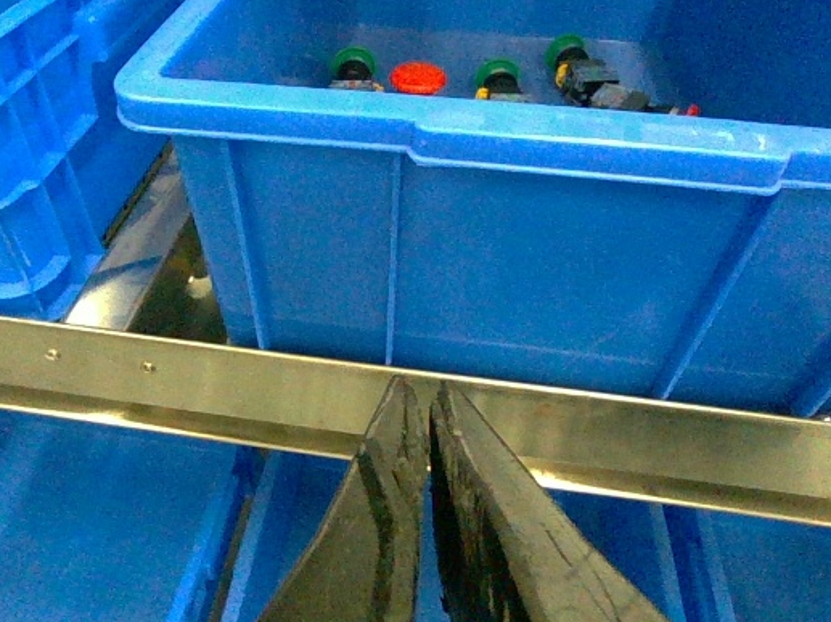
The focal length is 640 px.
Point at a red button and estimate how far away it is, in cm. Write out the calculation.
Location: (413, 77)
Edges: (389, 77), (446, 77)
Apparent size = 446 - 389 = 57 px
Physical size: about 4.7 cm
Depth = focal length * physical size / apparent size = 640 * 4.7 / 57 = 52.8 cm
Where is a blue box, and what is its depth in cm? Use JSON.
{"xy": [34, 163], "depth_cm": 33.8}
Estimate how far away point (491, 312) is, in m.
0.296
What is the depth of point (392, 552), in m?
0.065
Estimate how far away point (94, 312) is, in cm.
37.6
